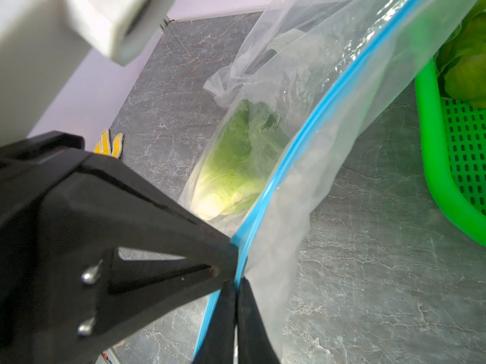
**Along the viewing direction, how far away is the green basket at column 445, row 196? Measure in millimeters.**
Depth: 164mm.

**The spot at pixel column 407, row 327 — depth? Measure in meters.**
Looks like 0.220m.

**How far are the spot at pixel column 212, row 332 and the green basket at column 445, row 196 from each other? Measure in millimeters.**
It's about 195mm.

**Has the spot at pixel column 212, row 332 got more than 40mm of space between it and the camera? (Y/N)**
Y.

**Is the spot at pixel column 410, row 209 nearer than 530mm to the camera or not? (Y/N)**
Y.

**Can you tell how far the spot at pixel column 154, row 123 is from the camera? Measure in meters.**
Approximately 0.489m.

